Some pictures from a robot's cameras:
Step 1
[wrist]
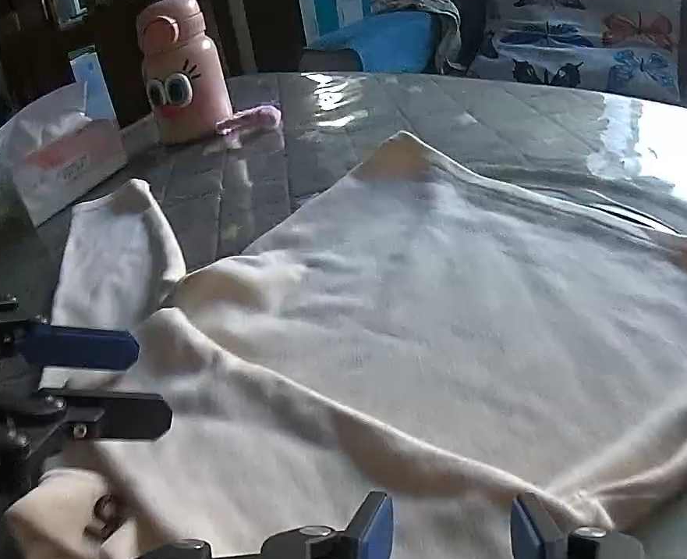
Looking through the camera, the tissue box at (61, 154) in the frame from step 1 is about 52.0 centimetres away.
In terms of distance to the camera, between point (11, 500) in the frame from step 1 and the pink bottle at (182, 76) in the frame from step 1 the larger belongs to the pink bottle at (182, 76) in the frame from step 1.
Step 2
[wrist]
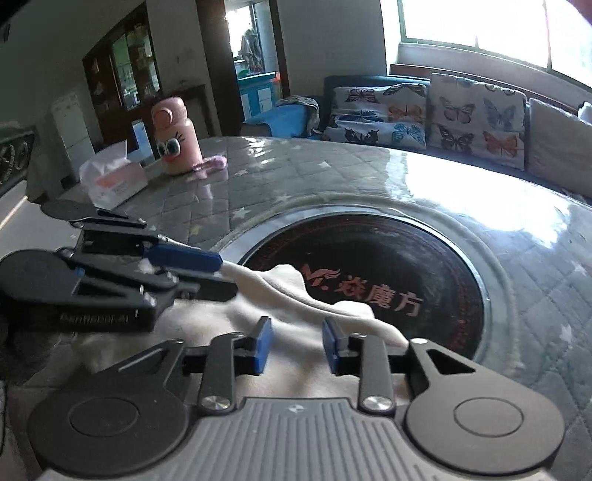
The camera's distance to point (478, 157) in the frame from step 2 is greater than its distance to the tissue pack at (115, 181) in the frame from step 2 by 81.9 centimetres.
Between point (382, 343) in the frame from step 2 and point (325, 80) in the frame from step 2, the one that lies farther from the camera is point (325, 80) in the frame from step 2.
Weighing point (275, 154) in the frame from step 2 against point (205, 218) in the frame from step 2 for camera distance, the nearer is point (205, 218) in the frame from step 2.
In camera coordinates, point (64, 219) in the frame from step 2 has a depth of 13.9 centimetres.
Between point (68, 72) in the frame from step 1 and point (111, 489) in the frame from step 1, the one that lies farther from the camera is point (68, 72) in the frame from step 1.
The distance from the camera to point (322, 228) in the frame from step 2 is 30.4 centimetres.
